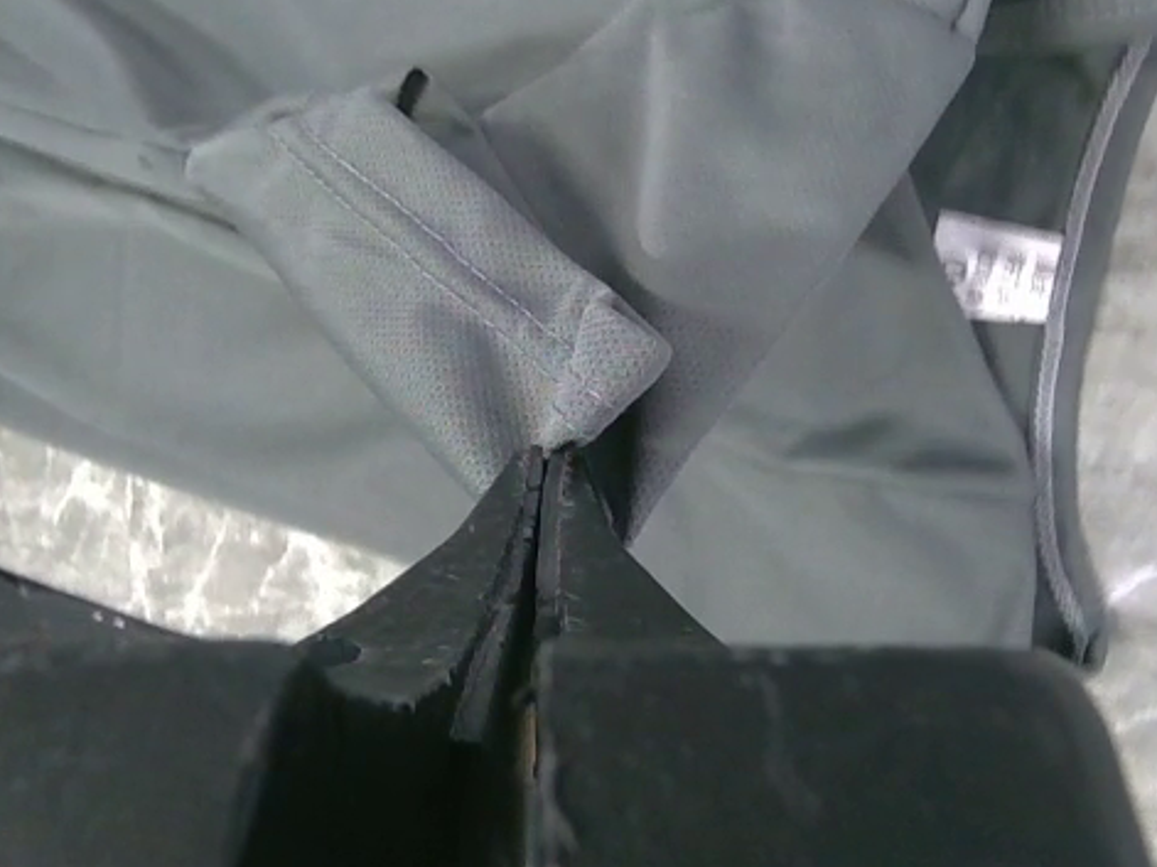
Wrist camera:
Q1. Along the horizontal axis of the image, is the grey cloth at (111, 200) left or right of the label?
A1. Left

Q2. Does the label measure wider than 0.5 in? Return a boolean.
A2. True

